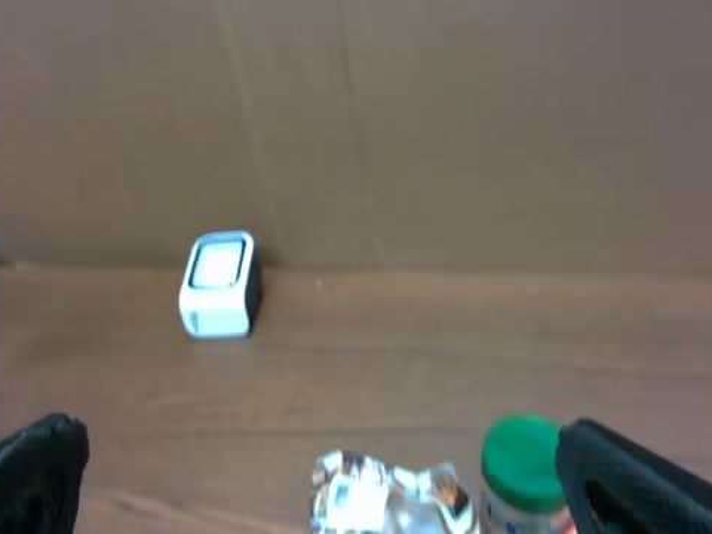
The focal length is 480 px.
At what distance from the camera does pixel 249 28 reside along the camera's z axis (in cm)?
55.7

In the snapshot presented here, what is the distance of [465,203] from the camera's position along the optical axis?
2.050 feet

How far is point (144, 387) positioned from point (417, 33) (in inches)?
20.31

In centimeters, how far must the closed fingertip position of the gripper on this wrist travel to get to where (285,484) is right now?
39.1

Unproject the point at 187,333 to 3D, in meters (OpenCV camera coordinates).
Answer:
(-0.230, 0.090, 0.648)

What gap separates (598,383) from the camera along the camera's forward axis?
1.609ft

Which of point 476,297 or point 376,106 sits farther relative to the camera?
point 476,297

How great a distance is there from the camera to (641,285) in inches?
23.69

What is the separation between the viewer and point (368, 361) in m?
0.560

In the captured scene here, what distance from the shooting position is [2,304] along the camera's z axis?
779 mm

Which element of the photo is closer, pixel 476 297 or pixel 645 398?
pixel 645 398

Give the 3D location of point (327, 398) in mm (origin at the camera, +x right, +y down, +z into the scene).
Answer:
(-32, 142, 522)

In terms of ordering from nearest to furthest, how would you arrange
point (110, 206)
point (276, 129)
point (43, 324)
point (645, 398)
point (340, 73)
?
point (645, 398), point (340, 73), point (276, 129), point (43, 324), point (110, 206)

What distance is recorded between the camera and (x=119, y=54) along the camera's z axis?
61.3cm

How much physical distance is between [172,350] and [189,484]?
0.211m

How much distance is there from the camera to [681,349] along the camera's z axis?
1.680 feet

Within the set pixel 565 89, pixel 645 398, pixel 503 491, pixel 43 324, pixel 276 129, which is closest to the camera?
pixel 503 491

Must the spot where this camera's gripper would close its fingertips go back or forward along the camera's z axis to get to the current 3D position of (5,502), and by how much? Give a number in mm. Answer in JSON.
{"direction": "back", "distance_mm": 26}

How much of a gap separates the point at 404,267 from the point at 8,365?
1.878 feet

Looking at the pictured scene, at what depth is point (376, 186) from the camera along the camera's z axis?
2.095ft

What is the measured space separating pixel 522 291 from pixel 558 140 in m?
0.190

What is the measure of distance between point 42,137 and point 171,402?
494mm

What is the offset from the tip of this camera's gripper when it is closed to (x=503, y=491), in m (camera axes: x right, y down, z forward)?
(0.106, 0.120, 0.239)

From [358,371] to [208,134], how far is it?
1.242 ft

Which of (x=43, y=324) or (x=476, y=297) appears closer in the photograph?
(x=476, y=297)

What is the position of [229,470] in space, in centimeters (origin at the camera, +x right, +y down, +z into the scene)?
(-12.3, 19.8, 46.1)

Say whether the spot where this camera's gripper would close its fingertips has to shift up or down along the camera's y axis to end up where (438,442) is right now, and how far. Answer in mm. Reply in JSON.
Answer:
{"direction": "down", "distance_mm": 132}
